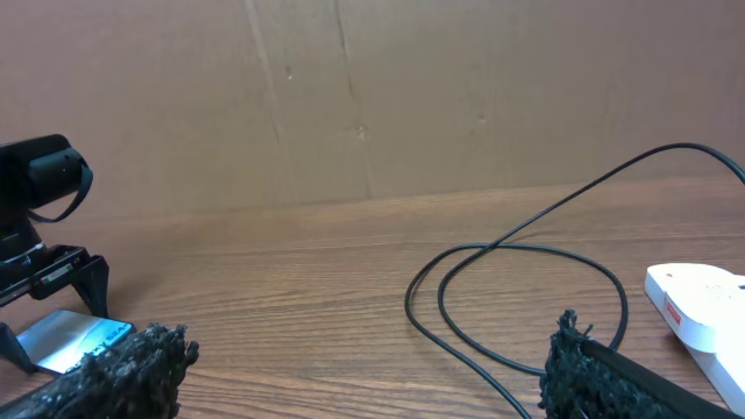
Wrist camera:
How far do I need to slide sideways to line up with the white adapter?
It comes to 23.9cm right.
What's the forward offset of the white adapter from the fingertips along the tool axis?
About 15.6cm.
